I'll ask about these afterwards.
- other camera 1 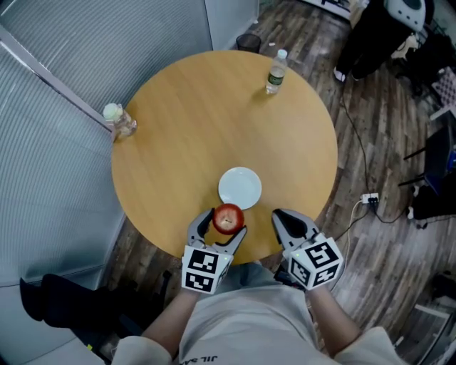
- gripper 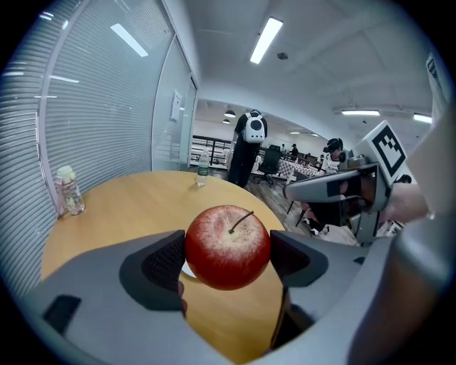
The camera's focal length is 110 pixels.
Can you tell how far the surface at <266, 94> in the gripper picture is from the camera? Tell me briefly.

About 268.4 cm.

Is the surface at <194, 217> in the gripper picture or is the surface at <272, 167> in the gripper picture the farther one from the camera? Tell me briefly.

It would be the surface at <272, 167> in the gripper picture.

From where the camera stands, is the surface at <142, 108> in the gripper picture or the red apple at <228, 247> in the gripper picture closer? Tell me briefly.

Pretty sure it's the red apple at <228, 247> in the gripper picture.

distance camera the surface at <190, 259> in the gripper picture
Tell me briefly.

6.6 cm from the camera.

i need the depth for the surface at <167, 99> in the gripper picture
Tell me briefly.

I'd estimate 114.0 cm.

